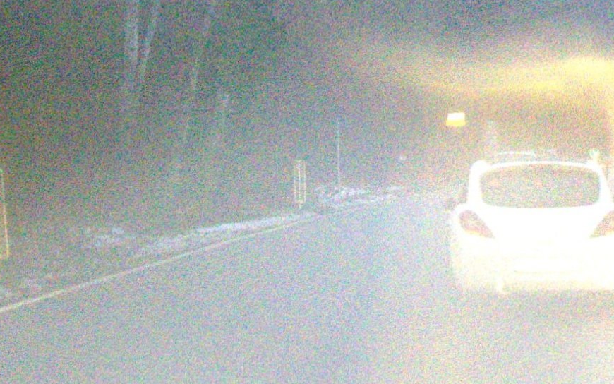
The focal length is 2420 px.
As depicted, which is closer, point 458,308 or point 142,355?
point 142,355

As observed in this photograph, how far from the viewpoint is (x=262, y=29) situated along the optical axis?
59.9 m

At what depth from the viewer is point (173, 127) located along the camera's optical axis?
52235 millimetres

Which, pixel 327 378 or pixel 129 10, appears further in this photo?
pixel 129 10

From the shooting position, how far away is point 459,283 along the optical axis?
73.4ft

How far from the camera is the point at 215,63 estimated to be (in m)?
55.8

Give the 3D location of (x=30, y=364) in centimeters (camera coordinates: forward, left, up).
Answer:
(1730, 198, -123)

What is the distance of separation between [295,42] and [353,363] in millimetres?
44034

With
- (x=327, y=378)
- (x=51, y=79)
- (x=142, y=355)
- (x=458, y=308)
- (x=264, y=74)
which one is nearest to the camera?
(x=327, y=378)

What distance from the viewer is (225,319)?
69.1 feet

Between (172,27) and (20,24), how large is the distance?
1159 centimetres

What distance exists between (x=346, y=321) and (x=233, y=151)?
38172 mm

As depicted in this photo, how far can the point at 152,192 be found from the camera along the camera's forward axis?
2037 inches

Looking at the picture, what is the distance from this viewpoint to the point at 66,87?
142ft

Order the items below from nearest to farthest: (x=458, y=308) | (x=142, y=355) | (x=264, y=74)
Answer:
(x=142, y=355), (x=458, y=308), (x=264, y=74)

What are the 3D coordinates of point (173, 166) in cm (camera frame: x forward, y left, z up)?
(5217, 287, 55)

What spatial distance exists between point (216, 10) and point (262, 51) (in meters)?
4.43

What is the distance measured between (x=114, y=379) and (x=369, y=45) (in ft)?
186

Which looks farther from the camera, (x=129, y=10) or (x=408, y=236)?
(x=129, y=10)

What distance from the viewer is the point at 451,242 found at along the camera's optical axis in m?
22.5

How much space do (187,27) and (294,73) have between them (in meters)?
7.36

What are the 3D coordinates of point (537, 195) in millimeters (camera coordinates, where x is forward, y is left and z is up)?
(22410, -2127, -34)

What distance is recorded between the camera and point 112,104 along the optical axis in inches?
1932
